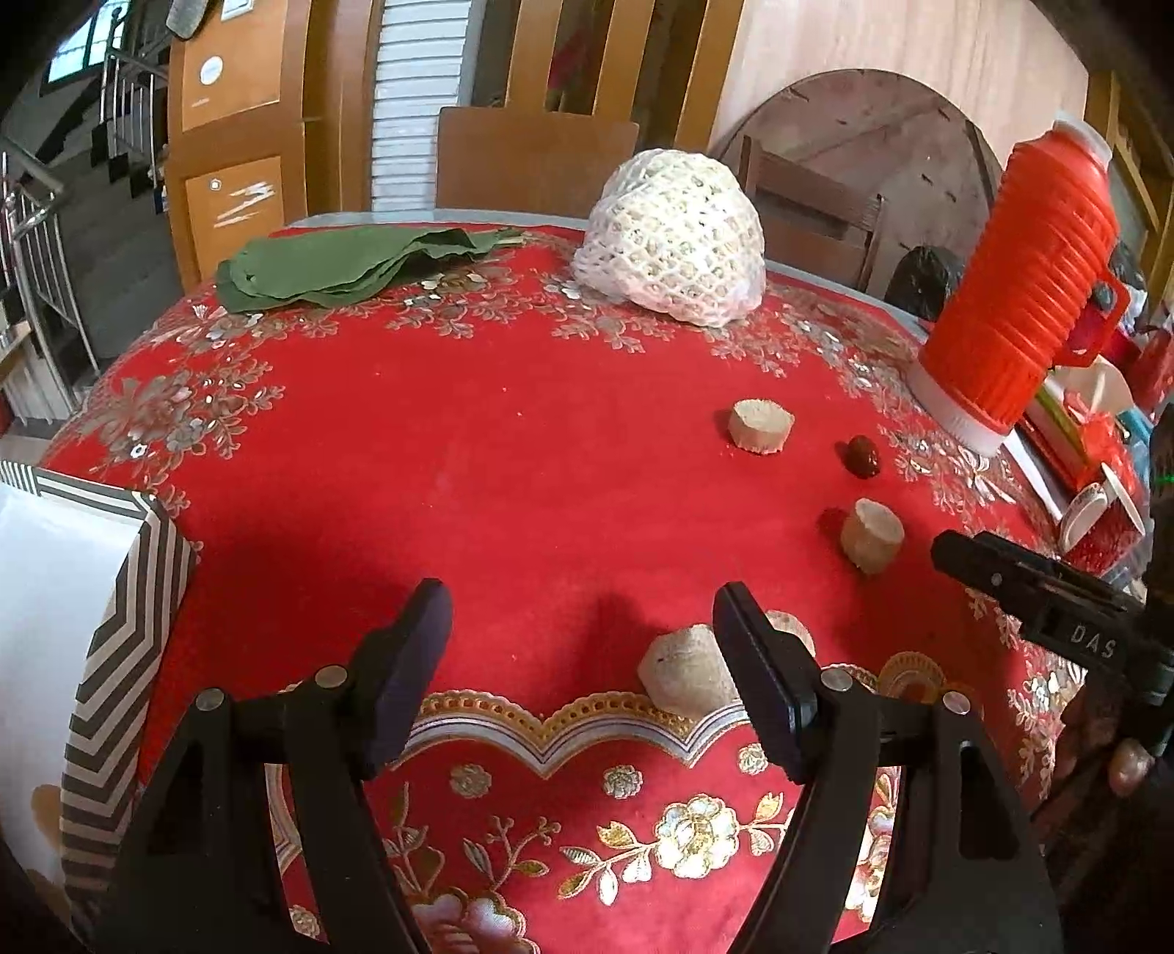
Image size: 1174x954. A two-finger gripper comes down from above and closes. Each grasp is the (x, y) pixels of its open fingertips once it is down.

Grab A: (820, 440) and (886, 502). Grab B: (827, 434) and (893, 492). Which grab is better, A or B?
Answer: B

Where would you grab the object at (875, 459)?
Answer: [[838, 425], [883, 503]]

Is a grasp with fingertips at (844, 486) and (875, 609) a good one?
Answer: Yes

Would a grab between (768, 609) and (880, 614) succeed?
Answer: No

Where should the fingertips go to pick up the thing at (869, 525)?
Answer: [[828, 503], [899, 582]]

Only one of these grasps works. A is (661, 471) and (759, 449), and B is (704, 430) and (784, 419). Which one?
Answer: B

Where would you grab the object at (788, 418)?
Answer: [[711, 408], [798, 457]]

